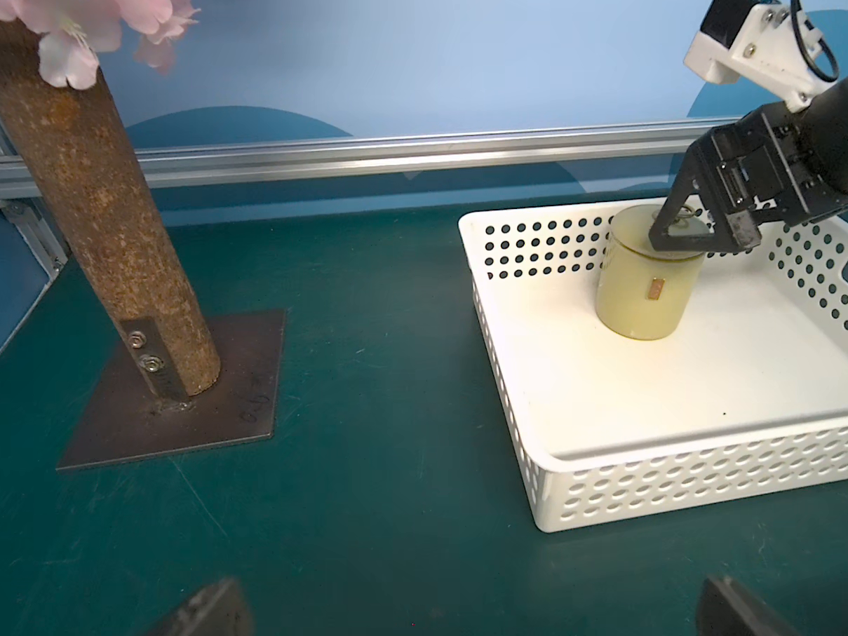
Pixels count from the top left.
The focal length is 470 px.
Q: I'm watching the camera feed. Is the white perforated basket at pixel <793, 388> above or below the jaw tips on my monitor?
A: above
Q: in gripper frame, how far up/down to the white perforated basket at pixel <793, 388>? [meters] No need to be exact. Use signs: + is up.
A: -0.12
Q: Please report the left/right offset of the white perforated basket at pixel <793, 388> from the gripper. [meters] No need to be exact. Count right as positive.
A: 0.25
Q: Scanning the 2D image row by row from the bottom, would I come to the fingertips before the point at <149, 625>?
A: no
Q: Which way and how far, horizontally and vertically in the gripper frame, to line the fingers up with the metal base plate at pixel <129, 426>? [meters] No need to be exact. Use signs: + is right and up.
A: -0.24, -0.13
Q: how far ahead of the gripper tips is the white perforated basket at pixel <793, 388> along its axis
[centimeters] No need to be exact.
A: 25
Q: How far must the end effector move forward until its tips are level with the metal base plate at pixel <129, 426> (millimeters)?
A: 206
